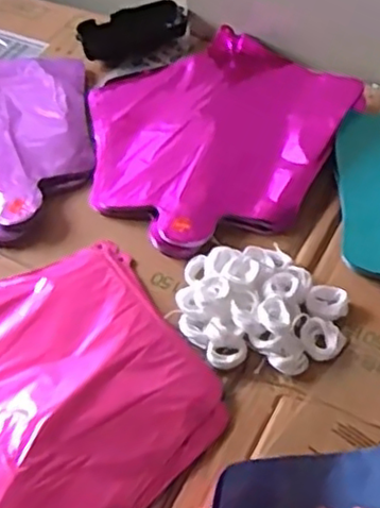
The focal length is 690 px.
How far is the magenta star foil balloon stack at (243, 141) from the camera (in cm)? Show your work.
Opposite edges: (87, 106), (363, 106)
Real size ≈ 23.9 cm
Apparent size = 363 − 87 = 276 px
Depth = focal length × real size / apparent size = 690 × 23.9 / 276 = 59.8 cm
